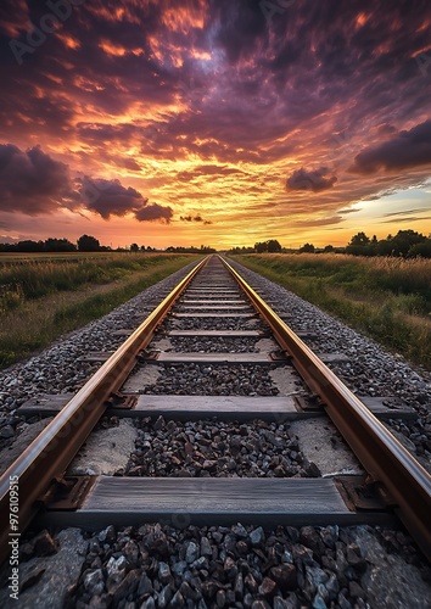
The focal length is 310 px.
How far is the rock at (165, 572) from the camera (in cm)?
126.8
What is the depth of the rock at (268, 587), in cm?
122.8
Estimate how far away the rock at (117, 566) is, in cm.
129.1
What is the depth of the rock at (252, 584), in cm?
124.2
